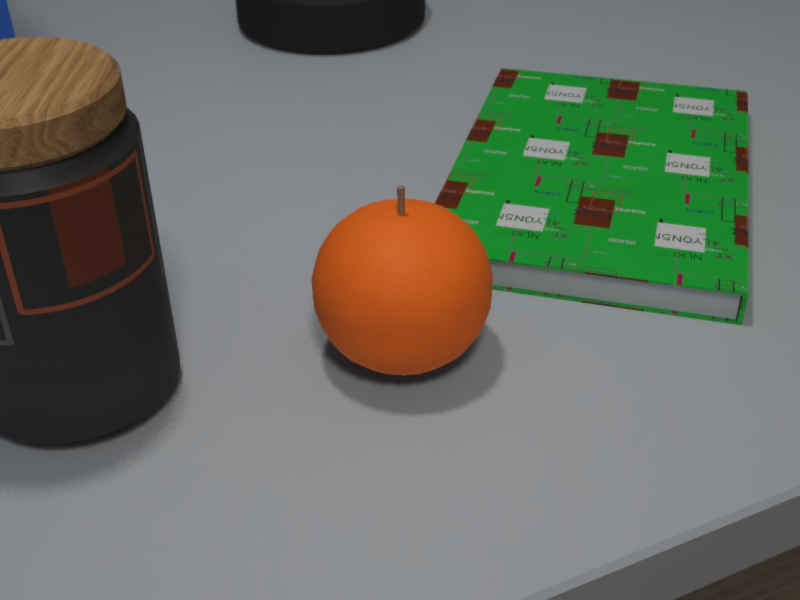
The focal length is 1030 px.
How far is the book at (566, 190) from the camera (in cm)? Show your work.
Real span ≈ 12.6 cm
Edges: (446, 179), (747, 208)
Span in the image = sqrt((747 - 446)^2 + (208 - 179)^2) = 302 px
Distance from the camera = focal length * real span / span in the image = 1030 * 12.6 / 302 = 43.0 cm
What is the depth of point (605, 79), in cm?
53.3
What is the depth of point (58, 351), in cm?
30.6
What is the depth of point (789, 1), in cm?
66.7
